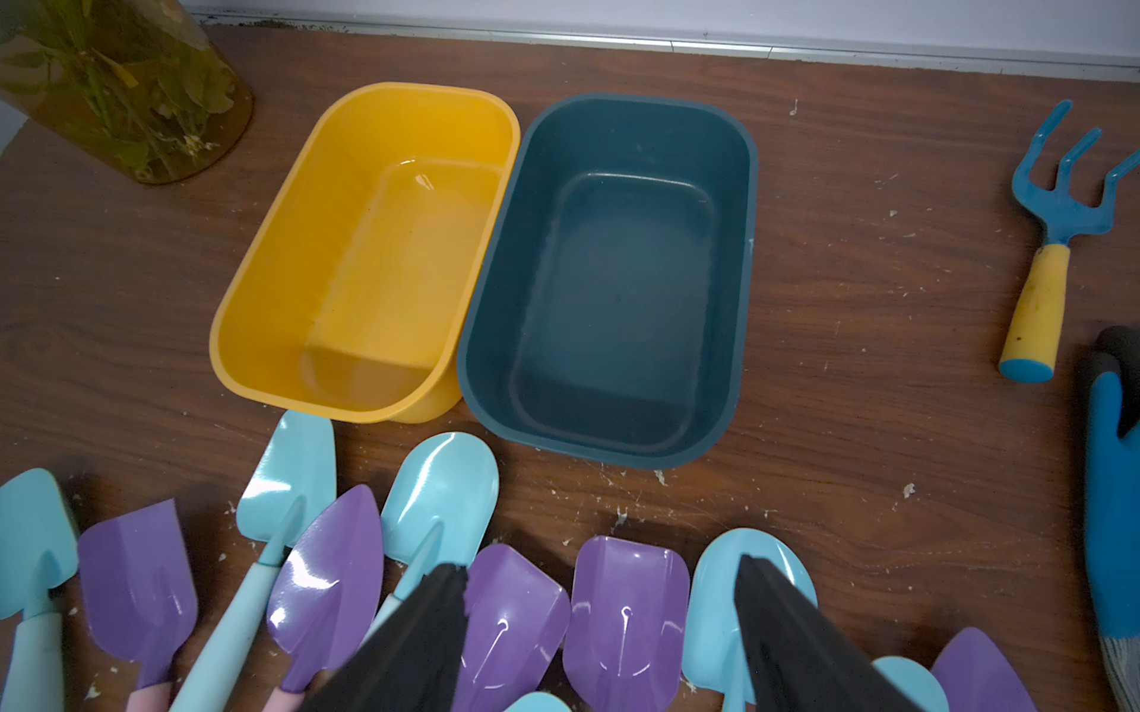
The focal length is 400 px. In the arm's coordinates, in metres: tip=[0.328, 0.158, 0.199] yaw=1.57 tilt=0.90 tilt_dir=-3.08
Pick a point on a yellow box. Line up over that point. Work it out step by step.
Yellow box: pixel (338, 320)
Where the gripper would land: (611, 571)
Gap right in the image ≈ -0.225 m
Gap up in the image ≈ 0.172 m
Image right, in the arm's axes = (cos(yaw), sin(yaw)) = (cos(1.57), sin(1.57)) = (0.001, 1.000)
Image up, in the arm's axes = (-sin(yaw), cos(yaw)) = (-1.000, 0.001)
Move = gap right * image right + gap up * image up = -0.225 * (0.001, 1.000) + 0.172 * (-1.000, 0.001) = (-0.172, -0.225) m
Target = tip + move = (0.328, 0.158) + (-0.172, -0.225) = (0.156, -0.067) m
Distance to move = sqrt((-0.172)^2 + (-0.225)^2) = 0.283 m
Lined up before moving (within 0.02 m)? 0.283 >= 0.02, so no
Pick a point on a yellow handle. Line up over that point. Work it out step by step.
Yellow handle: pixel (1027, 364)
Where the gripper would land: (611, 571)
Gap right in the image ≈ 0.280 m
Gap up in the image ≈ 0.120 m
Image right, in the arm's axes = (cos(yaw), sin(yaw)) = (cos(1.57), sin(1.57)) = (0.001, 1.000)
Image up, in the arm's axes = (-sin(yaw), cos(yaw)) = (-1.000, 0.001)
Move = gap right * image right + gap up * image up = 0.280 * (0.001, 1.000) + 0.120 * (-1.000, 0.001) = (-0.120, 0.280) m
Target = tip + move = (0.328, 0.158) + (-0.120, 0.280) = (0.208, 0.438) m
Distance to move = sqrt((-0.120)^2 + 0.280^2) = 0.305 m
Lined up before moving (within 0.02 m)? 0.305 >= 0.02, so no
